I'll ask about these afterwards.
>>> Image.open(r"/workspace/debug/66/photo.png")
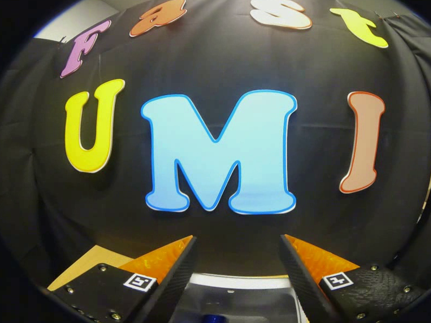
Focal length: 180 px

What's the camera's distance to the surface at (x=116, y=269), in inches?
Approx. 2.8 inches.
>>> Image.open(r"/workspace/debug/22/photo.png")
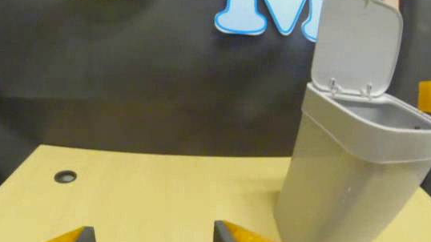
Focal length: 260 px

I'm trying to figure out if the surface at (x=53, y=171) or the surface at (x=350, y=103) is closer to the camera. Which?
The surface at (x=350, y=103).
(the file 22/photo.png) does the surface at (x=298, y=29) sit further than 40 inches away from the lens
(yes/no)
No.
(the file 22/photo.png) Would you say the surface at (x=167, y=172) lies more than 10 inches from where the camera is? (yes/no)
Yes.
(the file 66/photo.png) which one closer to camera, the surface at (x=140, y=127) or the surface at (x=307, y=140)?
The surface at (x=307, y=140).
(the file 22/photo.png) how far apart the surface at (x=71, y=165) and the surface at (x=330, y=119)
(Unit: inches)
Approx. 23.2 inches.
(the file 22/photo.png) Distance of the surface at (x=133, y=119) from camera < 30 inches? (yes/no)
Yes.
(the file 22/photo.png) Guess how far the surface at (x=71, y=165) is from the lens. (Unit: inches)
Approx. 22.3 inches.
